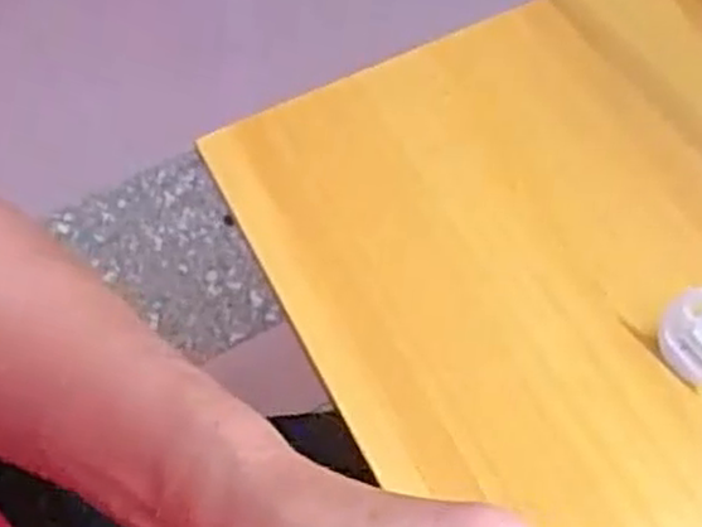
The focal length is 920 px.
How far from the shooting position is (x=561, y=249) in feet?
1.15

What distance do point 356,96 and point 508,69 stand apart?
2.61 inches

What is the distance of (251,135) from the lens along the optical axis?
39.2cm

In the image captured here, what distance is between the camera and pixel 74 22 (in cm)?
170.2

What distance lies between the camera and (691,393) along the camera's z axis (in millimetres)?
312

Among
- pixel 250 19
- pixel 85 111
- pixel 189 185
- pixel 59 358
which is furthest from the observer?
pixel 85 111

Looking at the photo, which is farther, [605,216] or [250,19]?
[250,19]

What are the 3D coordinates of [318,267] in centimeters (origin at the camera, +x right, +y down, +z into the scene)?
(-1.2, 0.2, 35.8)

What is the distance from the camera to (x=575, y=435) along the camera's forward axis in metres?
0.31

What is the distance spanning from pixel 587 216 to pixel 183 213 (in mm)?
710

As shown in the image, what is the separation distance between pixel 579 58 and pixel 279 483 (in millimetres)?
257

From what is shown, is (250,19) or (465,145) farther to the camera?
(250,19)

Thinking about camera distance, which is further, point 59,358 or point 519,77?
point 519,77

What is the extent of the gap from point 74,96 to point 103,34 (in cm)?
15.8

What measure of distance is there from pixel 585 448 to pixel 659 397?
0.03 meters

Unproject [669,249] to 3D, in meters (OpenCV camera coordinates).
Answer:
(0.121, -0.006, 0.347)

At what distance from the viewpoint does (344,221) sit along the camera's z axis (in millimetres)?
365

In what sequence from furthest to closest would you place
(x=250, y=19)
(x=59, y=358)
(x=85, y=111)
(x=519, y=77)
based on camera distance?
(x=85, y=111) > (x=250, y=19) > (x=519, y=77) > (x=59, y=358)

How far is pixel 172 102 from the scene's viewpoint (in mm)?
1654

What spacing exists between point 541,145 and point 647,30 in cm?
8.3

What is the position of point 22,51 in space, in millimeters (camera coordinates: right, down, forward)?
(-589, -378, 1727)

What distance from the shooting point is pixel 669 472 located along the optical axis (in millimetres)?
298

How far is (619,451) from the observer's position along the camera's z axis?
0.30m
